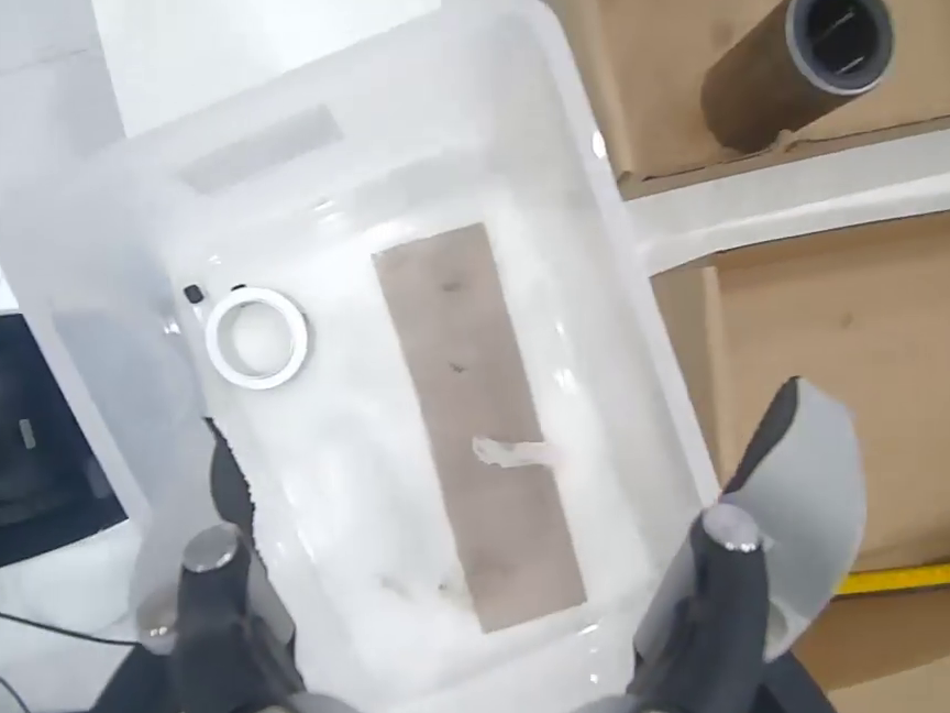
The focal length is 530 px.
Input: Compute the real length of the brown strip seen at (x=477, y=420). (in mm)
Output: 213 millimeters.
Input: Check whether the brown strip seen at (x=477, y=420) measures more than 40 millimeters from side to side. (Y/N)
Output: Y.
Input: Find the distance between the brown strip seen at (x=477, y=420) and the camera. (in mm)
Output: 277 millimeters.
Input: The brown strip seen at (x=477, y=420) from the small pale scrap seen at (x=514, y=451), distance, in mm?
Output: 26 millimeters.
